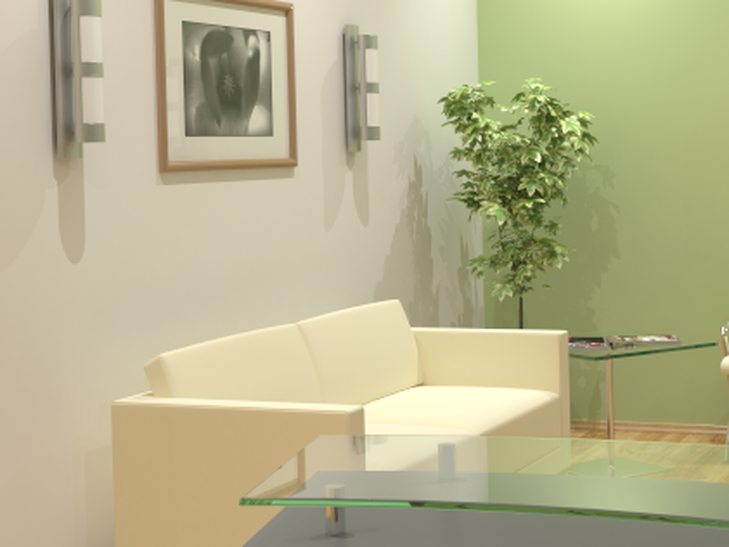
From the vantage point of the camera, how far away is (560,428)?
6.56 metres

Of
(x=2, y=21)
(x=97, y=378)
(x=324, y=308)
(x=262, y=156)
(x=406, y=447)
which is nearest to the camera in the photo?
(x=406, y=447)

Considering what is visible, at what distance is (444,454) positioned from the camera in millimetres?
2057

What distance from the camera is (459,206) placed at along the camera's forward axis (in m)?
8.24

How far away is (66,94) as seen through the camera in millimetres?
5200

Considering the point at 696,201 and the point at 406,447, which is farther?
the point at 696,201

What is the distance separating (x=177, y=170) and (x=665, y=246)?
3212mm

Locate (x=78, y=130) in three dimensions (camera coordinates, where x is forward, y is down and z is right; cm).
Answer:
(515, -47, -93)

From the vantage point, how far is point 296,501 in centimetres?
184

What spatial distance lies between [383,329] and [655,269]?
2112mm

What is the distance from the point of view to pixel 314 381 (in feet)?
19.6

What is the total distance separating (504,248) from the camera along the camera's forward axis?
25.9 ft

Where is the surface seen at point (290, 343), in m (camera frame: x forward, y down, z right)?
(5.93, 0.26, -0.28)

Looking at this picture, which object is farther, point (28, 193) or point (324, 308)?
point (324, 308)

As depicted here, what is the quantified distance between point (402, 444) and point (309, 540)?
299mm

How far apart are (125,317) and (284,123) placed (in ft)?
4.42

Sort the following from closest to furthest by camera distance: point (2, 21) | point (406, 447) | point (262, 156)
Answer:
point (406, 447), point (2, 21), point (262, 156)

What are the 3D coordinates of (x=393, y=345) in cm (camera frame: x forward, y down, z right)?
(662, 30, 13)

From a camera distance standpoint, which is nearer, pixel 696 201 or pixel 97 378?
pixel 97 378

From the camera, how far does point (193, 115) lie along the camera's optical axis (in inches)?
234

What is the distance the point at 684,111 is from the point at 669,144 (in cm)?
19

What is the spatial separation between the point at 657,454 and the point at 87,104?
3.50 meters

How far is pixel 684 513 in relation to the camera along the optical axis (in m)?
1.67
